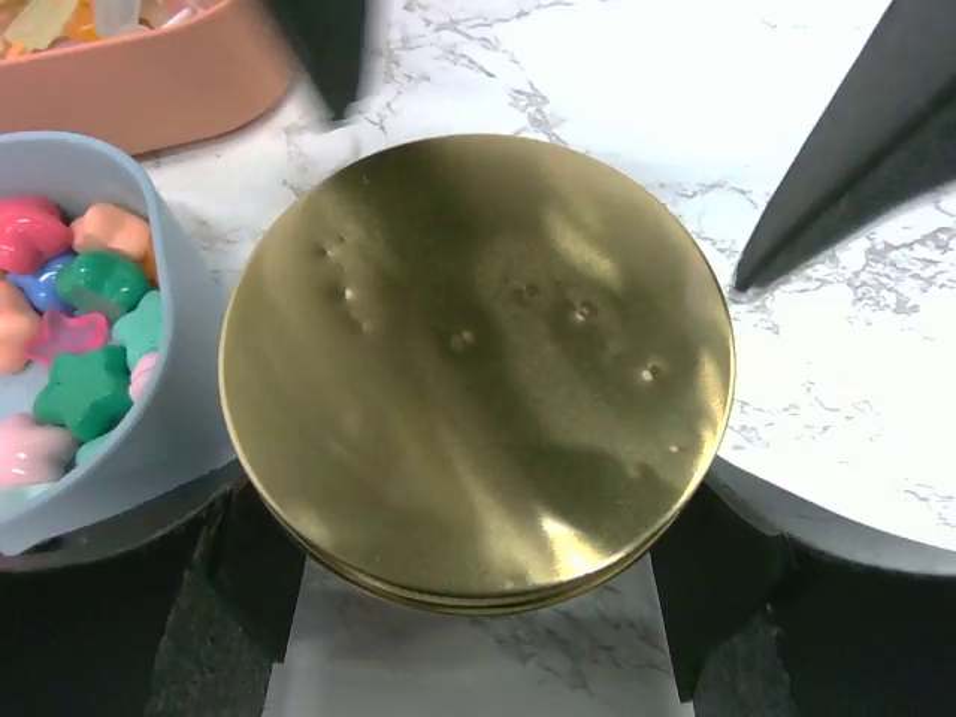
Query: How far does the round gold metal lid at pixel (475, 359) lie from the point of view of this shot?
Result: 3.5in, roughly.
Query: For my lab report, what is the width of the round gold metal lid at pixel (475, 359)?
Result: Best guess: 3.1in.
